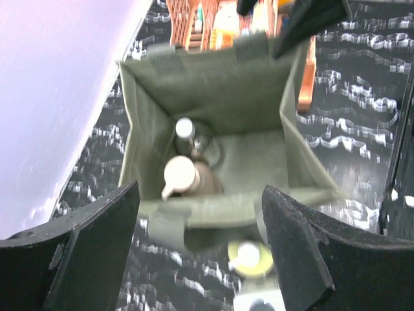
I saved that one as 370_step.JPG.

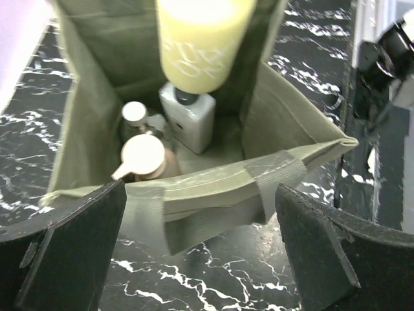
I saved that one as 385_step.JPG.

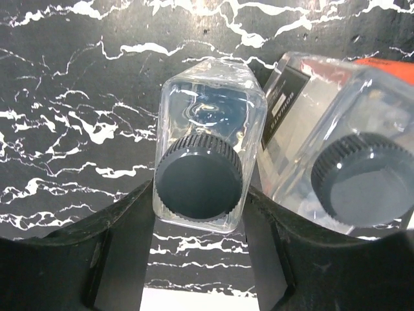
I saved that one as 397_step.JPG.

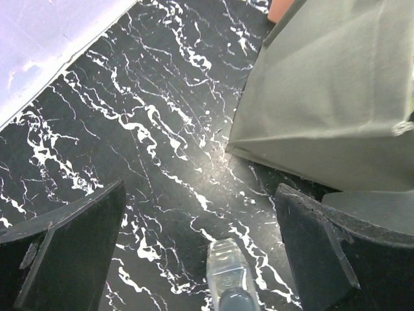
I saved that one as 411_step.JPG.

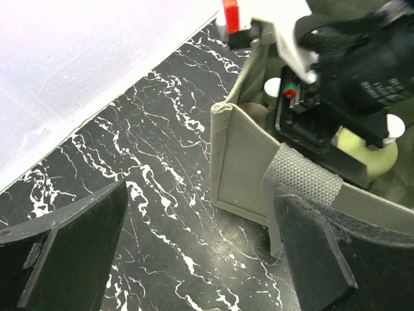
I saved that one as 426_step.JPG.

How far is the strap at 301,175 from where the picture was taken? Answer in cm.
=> 14.6 centimeters
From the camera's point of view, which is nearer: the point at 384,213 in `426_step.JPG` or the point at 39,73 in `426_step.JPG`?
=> the point at 384,213 in `426_step.JPG`
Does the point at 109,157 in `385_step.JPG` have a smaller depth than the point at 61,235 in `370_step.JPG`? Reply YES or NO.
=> NO
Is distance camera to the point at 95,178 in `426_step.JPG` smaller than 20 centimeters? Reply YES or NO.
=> NO
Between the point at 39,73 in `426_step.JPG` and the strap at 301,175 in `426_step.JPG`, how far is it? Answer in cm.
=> 46.9 centimeters
